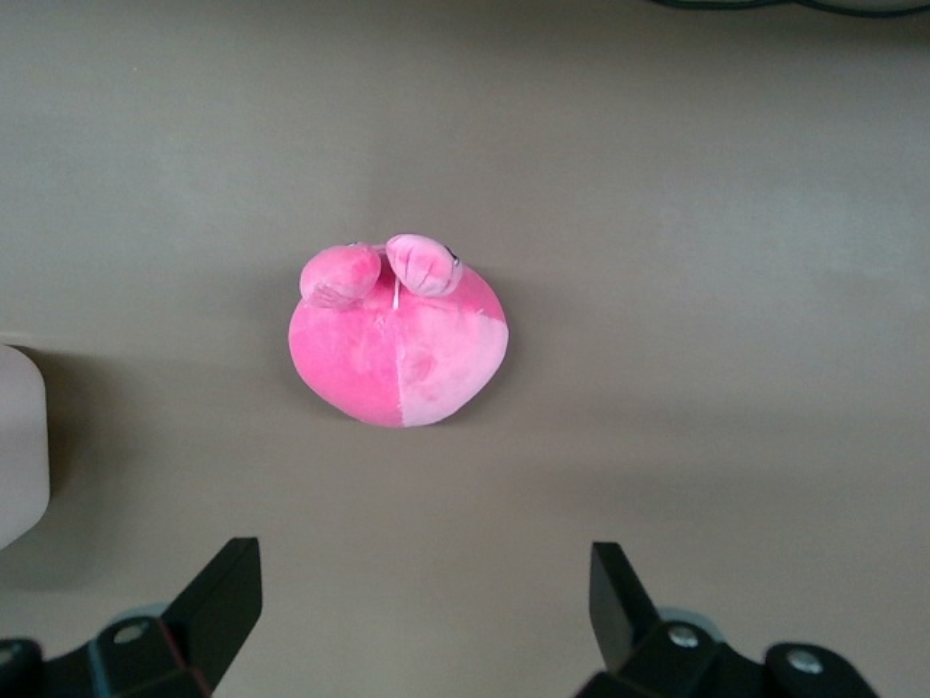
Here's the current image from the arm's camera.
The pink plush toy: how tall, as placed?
17.6 cm

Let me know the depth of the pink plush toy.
42.6 cm

